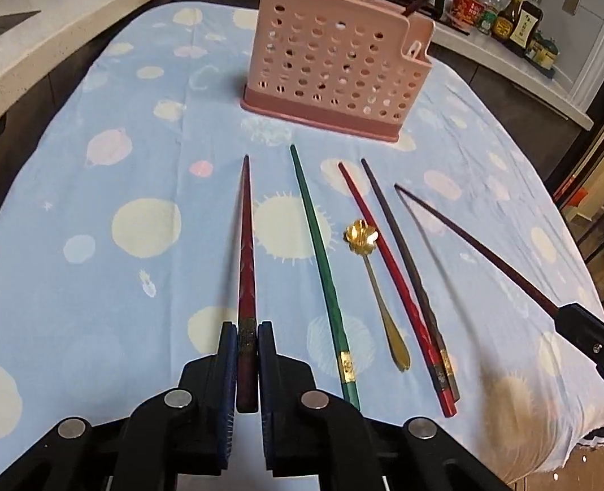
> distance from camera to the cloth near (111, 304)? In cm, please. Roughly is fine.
19 centimeters
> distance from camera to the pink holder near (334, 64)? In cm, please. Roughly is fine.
30 centimeters
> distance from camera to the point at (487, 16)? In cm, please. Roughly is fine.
95 centimeters
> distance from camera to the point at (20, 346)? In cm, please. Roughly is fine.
15 centimeters
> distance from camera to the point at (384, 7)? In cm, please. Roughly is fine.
30 centimeters
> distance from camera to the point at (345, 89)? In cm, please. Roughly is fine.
33 centimeters
